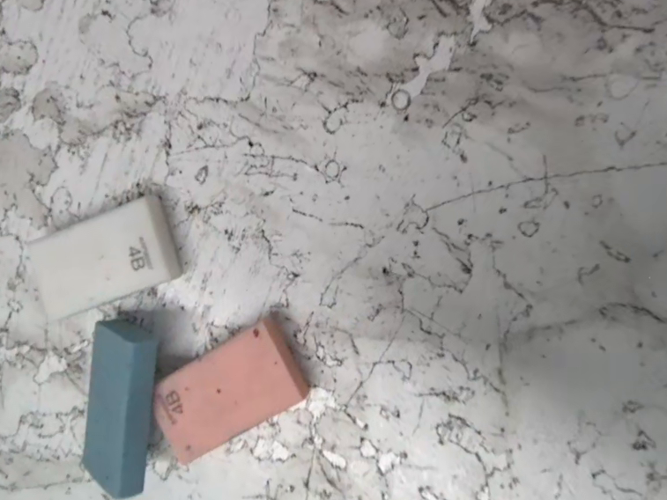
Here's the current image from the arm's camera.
Looking at this picture, how long is the pink eraser located at [241, 384]?
1. 4.6 cm
2. 2.3 cm
1
Next, the distance between the white eraser located at [112, 255] and the pink eraser located at [241, 384].
1. 21.2 cm
2. 10.7 cm
3. 5.4 cm
4. 2.7 cm
3
Please check if the white eraser located at [112, 255]'s width goes beyond 1 cm.
1. No
2. Yes
2
How far away does the blue eraser located at [123, 347] sit from the point where this was shot?
1. 32.5 cm
2. 5.0 cm
3. 9.4 cm
4. 17.5 cm
4
